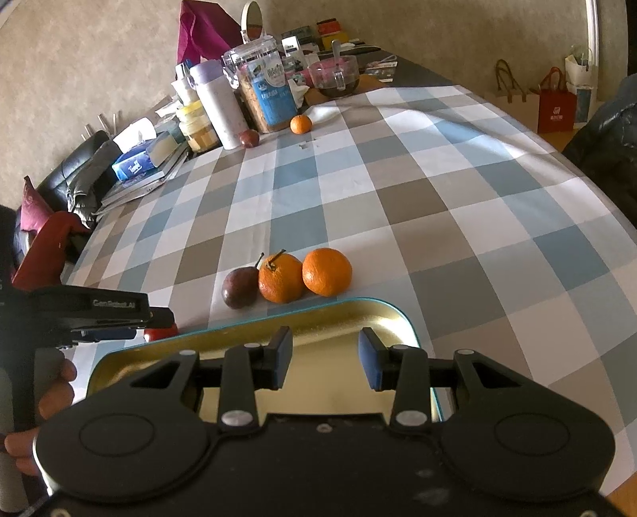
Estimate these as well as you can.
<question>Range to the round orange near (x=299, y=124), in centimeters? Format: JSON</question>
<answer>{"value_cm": 47.4}</answer>
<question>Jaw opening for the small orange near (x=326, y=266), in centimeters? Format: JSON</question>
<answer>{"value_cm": 3.9}</answer>
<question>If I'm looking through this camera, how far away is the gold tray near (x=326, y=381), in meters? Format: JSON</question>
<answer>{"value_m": 0.198}</answer>
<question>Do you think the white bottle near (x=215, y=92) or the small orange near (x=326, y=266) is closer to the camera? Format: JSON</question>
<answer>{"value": "small orange"}</answer>
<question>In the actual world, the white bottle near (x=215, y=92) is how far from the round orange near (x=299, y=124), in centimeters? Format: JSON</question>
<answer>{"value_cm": 17.4}</answer>
